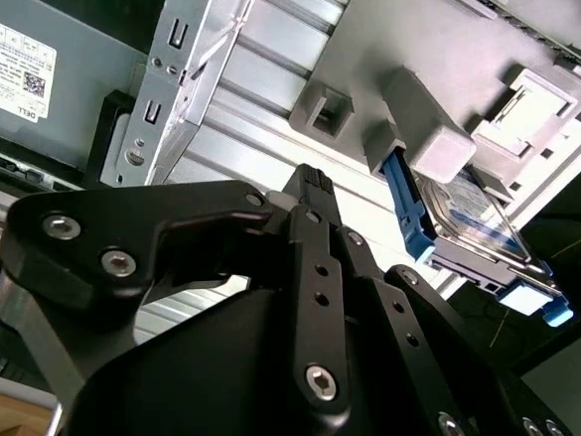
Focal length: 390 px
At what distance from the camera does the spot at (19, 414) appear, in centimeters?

91.2 centimeters.

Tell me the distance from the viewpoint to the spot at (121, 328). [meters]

0.072 meters.

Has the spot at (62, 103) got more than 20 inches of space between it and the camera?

No.

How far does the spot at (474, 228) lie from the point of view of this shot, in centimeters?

26.3 centimeters.

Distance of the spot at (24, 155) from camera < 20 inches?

Yes.

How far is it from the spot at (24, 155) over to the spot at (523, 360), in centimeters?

206.9 centimeters.

